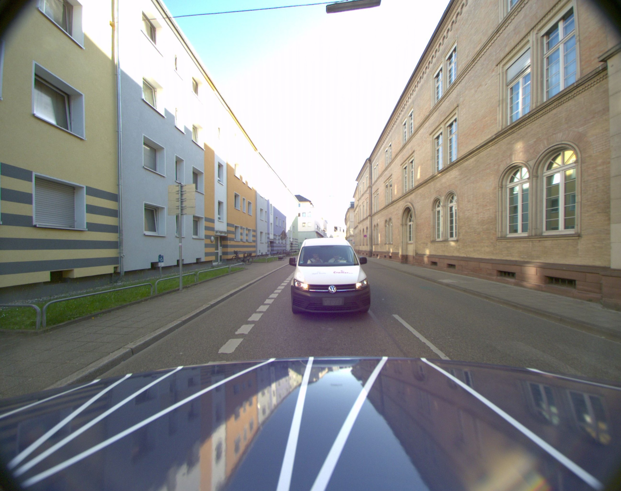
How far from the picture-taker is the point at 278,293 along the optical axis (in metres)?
7.87

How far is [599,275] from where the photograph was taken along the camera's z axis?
5.52 metres

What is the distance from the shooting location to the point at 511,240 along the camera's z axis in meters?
8.40

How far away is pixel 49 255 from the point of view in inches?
228

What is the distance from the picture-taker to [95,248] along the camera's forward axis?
23.0ft

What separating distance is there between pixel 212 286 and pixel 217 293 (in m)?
1.24

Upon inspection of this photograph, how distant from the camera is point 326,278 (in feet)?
15.6

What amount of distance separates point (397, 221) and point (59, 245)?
21.2 m

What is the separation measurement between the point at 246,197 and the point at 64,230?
1541 centimetres

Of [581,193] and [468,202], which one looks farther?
[468,202]

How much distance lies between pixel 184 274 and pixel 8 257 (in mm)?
6598

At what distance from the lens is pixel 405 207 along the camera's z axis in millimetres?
18534

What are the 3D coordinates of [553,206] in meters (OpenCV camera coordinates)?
(7.92, -1.36, 7.15)

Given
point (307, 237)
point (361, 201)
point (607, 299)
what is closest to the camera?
point (607, 299)

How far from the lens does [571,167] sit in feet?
20.9

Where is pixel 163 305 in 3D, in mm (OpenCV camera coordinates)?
(-4061, 1568, 5960)

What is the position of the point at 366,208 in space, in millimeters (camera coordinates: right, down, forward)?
(8489, -6000, 33644)

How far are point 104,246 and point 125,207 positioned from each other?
1677 millimetres

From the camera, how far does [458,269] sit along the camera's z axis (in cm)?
1120

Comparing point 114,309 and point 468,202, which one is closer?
point 114,309

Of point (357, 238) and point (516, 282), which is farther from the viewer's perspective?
point (357, 238)

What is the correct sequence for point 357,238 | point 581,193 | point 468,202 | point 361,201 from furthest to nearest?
point 357,238 > point 361,201 > point 468,202 > point 581,193

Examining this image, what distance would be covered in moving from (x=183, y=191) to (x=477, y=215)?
39.5 ft
